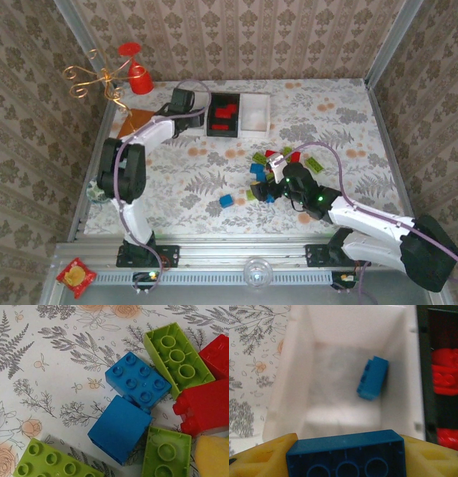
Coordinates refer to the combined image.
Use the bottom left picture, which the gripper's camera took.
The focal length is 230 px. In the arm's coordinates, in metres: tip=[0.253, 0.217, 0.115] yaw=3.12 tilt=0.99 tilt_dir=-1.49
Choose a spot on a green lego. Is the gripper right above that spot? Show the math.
Green lego: pixel (58, 476)
Spot straight below the gripper: (101, 470)
Offset right in the picture ≈ -0.030 m
Offset up in the picture ≈ -0.003 m
Picture right, in the arm's axes = (cos(yaw), sin(yaw)) = (cos(3.12), sin(3.12)) = (-1.000, 0.022)
Picture up, in the arm's axes = (-sin(yaw), cos(yaw)) = (-0.022, -1.000)
Move = offset right × picture right + offset up × picture up = -0.030 × (-1.000, 0.022) + (-0.003) × (-0.022, -1.000) = (0.030, 0.002) m
New position = tip + move = (0.253, 0.217) + (0.030, 0.002) = (0.283, 0.219) m
Distance to move = √(0.030² + 0.002²) = 0.030 m
Lined up (within 0.02 m)? 0.030 ≥ 0.02, so no
